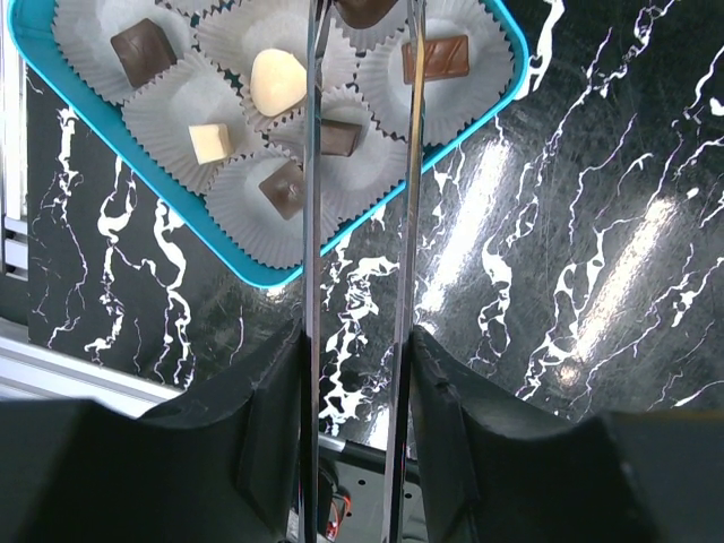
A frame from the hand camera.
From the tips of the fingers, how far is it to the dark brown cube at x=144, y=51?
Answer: 19.9 centimeters
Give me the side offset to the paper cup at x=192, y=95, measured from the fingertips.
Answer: left: 9.1 centimeters
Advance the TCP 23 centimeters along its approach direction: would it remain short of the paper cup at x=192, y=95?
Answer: nope
